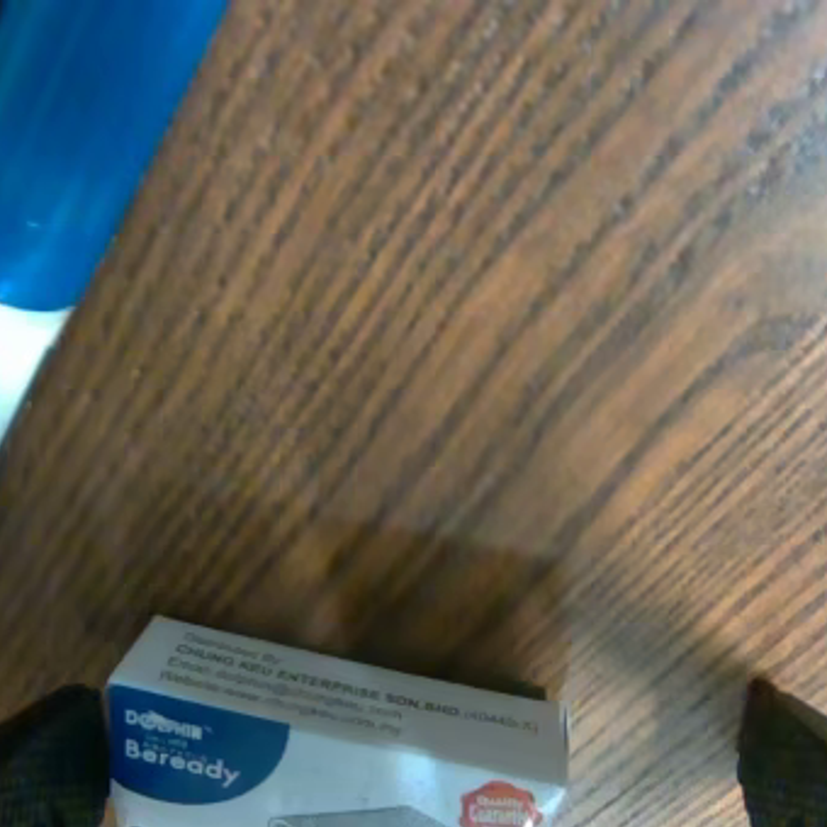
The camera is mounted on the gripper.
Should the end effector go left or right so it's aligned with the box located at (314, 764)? Left
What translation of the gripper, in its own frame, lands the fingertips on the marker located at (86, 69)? Left by 0.027 meters, up by 0.072 meters, back by 0.004 meters
